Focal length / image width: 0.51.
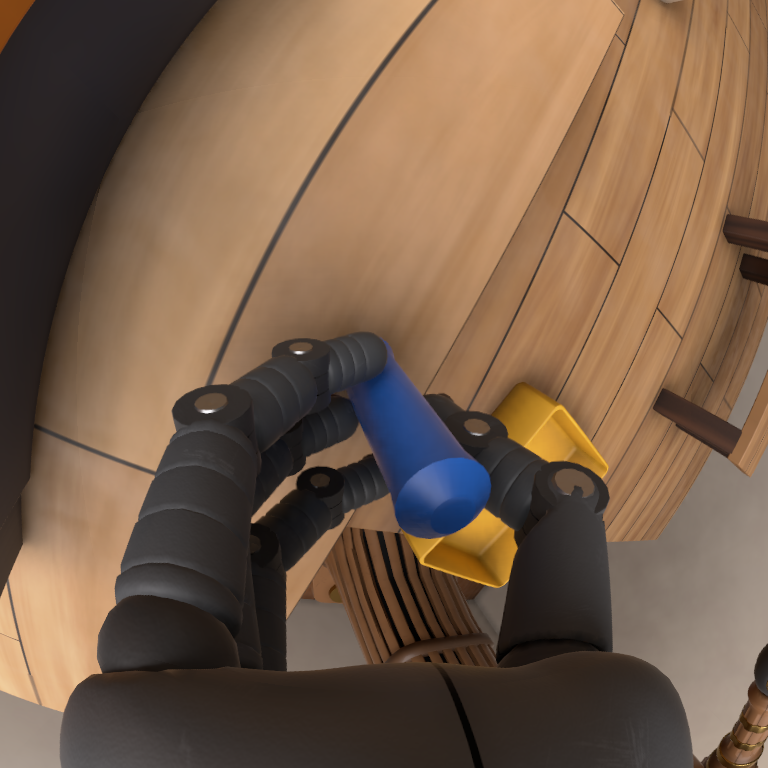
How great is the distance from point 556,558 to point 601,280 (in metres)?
0.304

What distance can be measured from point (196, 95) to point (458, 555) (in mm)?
382

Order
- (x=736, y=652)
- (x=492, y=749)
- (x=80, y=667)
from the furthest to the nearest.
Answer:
(x=736, y=652), (x=80, y=667), (x=492, y=749)

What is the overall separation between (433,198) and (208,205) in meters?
0.086

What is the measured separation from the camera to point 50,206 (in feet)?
0.239

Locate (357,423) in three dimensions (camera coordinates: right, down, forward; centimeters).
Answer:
(-0.9, 1.3, 12.9)

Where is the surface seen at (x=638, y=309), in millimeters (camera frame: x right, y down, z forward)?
(254, -74, 330)

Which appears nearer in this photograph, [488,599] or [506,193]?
[506,193]

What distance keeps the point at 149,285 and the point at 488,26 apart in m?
0.180

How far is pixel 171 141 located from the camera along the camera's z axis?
4.09 inches

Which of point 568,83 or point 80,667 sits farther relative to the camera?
point 80,667

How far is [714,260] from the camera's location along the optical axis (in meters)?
0.359

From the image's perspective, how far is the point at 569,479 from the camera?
90 millimetres

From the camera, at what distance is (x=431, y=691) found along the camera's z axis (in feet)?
0.094

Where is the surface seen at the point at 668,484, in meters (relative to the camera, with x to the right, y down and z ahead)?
(0.477, 0.169, 0.521)

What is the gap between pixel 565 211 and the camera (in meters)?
0.260

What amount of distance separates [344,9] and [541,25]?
0.100m

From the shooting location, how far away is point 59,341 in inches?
4.48

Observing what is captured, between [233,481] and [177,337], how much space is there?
9.4cm

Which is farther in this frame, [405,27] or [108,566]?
[108,566]

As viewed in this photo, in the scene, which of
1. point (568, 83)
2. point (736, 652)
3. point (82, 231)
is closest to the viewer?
point (82, 231)

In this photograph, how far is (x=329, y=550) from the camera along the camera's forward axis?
0.197 meters

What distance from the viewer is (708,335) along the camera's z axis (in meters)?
0.408
